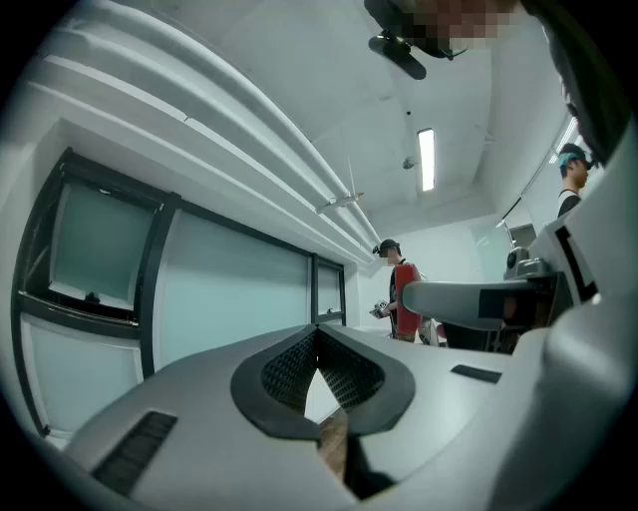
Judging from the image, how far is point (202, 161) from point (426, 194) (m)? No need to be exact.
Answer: 3.5 meters
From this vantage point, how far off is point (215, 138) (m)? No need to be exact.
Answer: 0.6 meters
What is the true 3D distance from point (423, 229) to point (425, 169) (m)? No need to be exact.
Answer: 1.3 meters
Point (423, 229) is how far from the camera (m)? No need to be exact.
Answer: 2.5 meters
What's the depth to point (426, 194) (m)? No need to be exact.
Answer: 2.5 meters
